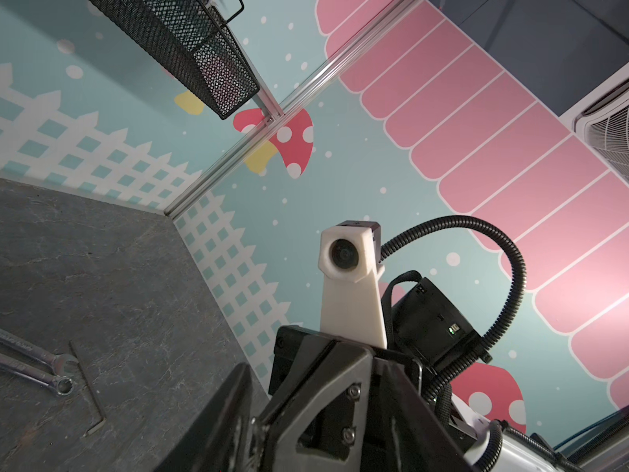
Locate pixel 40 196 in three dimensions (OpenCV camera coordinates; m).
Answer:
(-0.483, -0.065, 0.461)

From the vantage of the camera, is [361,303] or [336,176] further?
[336,176]

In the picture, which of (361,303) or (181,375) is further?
(181,375)

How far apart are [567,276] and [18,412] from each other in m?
0.924

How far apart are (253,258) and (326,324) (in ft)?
1.942

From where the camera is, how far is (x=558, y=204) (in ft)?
1.940

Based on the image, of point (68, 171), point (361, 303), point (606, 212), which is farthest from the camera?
point (606, 212)

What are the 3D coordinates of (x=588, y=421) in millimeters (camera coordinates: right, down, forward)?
(561, 356, 551)

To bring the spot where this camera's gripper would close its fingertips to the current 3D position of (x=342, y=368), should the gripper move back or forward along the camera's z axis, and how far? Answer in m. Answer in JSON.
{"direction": "forward", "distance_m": 0.047}

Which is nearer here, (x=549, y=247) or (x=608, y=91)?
(x=549, y=247)

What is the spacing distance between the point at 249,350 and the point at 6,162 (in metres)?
0.613

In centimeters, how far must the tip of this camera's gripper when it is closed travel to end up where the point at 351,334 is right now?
9.6

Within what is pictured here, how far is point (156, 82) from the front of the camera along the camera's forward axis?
0.503 meters

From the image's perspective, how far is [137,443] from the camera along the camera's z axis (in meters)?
0.369

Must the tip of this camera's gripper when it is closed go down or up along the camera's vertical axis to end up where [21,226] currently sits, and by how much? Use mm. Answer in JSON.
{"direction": "up", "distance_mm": 62}

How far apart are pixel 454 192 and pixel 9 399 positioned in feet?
2.652

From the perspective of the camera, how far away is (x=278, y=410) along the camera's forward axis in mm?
116

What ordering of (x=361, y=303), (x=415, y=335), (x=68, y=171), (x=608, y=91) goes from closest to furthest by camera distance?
(x=361, y=303) < (x=415, y=335) < (x=68, y=171) < (x=608, y=91)

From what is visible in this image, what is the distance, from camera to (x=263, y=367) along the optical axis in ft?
2.365

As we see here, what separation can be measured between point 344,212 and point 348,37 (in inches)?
17.92

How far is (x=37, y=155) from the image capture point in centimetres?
47.4

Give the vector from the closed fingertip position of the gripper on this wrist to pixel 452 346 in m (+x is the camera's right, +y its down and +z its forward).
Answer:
(0.112, 0.035, 0.119)

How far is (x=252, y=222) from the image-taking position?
0.770 m

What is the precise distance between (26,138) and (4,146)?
31mm

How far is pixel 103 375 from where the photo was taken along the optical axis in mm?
382

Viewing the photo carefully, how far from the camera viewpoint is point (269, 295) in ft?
2.415

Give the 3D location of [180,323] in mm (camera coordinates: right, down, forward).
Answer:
(-285, 173, 564)
